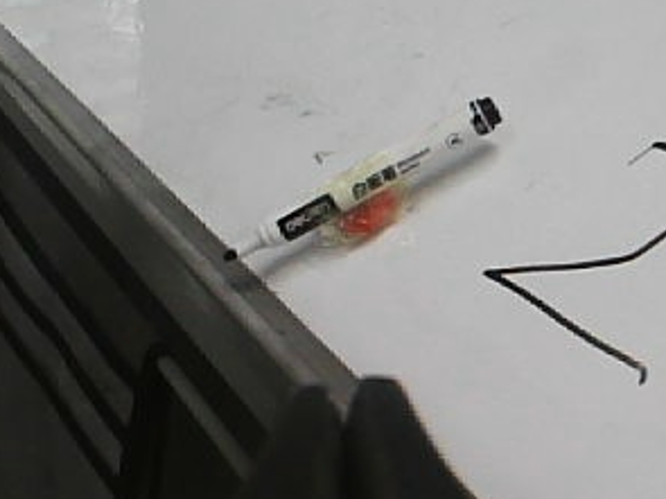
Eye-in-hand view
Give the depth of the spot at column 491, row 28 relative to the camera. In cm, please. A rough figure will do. Somewhere near 51 centimetres.
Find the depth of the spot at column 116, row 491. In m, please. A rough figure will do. The depth is 0.72 metres.
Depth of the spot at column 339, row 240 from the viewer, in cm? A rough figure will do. About 49 centimetres.
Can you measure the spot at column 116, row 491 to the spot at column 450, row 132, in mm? Straight line: 366 millimetres.
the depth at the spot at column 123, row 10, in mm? Maybe 711 millimetres.
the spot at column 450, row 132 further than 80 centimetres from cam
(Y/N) N
